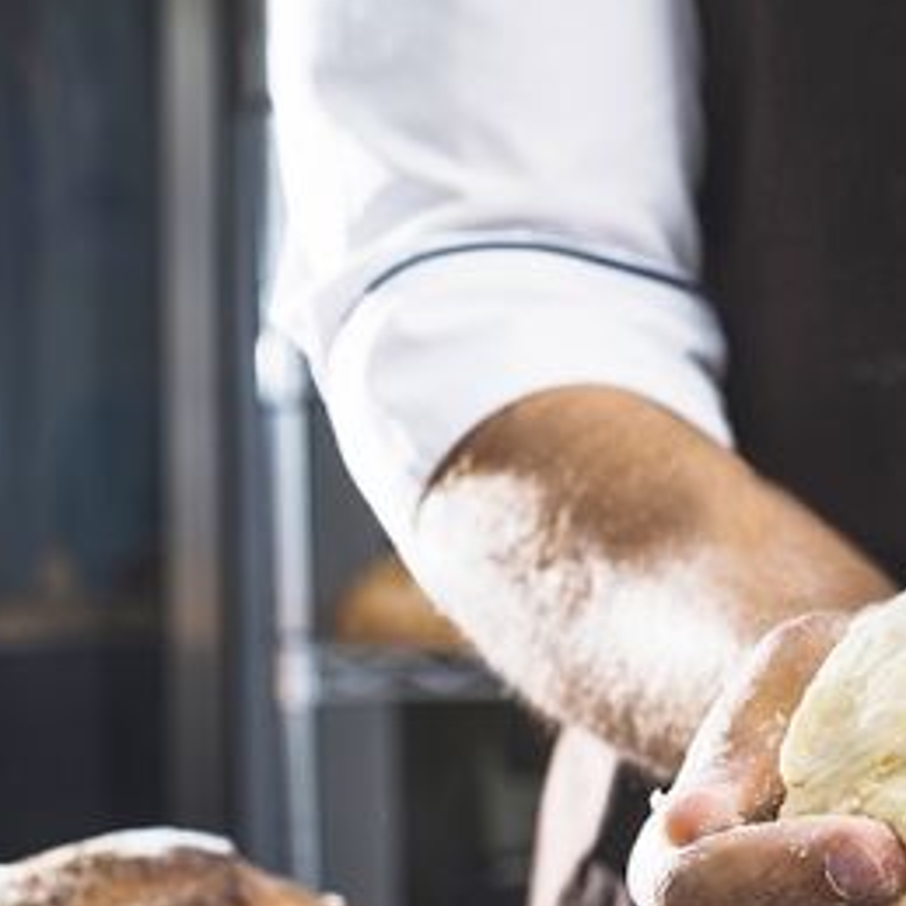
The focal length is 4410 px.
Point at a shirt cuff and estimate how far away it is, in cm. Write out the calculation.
Position in the image: (501, 358)
Opposite edges: (323, 397), (711, 309)
Apparent size = sqrt((711 - 323)^2 + (397 - 309)^2) = 398 px
Real size: about 14.2 cm
Distance from the camera = focal length * real size / apparent size = 4410 * 14.2 / 398 = 157.3 cm
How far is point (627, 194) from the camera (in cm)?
162.9
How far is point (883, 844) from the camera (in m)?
1.159
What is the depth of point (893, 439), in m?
1.650
